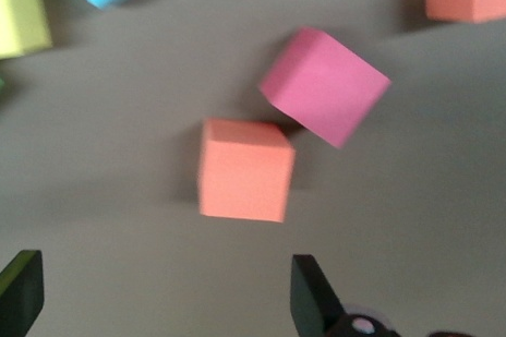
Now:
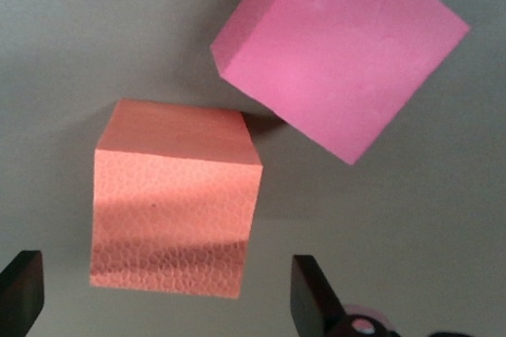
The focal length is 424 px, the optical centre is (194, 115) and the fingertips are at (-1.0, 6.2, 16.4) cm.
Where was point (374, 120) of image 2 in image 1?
[347, 125]
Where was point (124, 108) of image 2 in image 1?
[213, 121]
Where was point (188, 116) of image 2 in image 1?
[248, 125]
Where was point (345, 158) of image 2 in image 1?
[335, 145]
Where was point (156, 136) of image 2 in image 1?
[236, 136]
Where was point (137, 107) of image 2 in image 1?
[220, 121]
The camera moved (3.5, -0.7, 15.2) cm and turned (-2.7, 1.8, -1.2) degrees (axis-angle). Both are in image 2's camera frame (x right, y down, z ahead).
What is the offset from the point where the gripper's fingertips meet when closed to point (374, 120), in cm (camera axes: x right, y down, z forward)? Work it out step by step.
In image 1: (347, 125)
Lens distortion: small
Without the rotation = (347, 125) rotated by (2.7, -1.8, 1.2) degrees = (332, 108)
Shift in x = 332 - 374 = -42 px
Pixels from centre = 332 - 194 = 138 px
Depth = (focal length · move right - pixels from centre · move ahead) / shift = (424 · 3.5 - 138 · 15.2) / (-42) = (1484 - 2097.6) / (-42) = -613.6 / (-42) = 14.6 cm
Right of the camera = (x - centre x) · depth / focal length = (374 - 194) · 14.6 / 424 = 6.2 cm
Down from the camera = (y - centre y) · depth / focal length = (120 - 115) · 14.6 / 424 = 0.2 cm
Offset = (right, down, depth) - fingertips = (6.2, 0.2, 14.6) - (-1.0, 6.2, 16.4) = (7.2, -6.0, -1.8) cm
Between the fingers? no
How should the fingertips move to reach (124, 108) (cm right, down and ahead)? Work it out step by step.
In image 1: (213, 121)
Lens distortion: small
Without the rotation = (213, 121) rotated by (2.7, -1.8, 1.2) degrees = (200, 101)
Shift in x = 200 - 124 = 76 px
Pixels from centre = 200 - 194 = 6 px
Depth = (focal length · move right - pixels from centre · move ahead) / shift = (424 · 3.5 - 6 · 15.2) / 76 = (1484 - 91.2) / 76 = 1392.8 / 76 = 18.3 cm
Right of the camera = (x - centre x) · depth / focal length = (124 - 194) · 18.3 / 424 = -3.0 cm
Down from the camera = (y - centre y) · depth / focal length = (108 - 115) · 18.3 / 424 = -0.3 cm
Offset = (right, down, depth) - fingertips = (-3.0, -0.3, 18.3) - (-1.0, 6.2, 16.4) = (-2.0, -6.5, 1.9) cm
Between the fingers? no
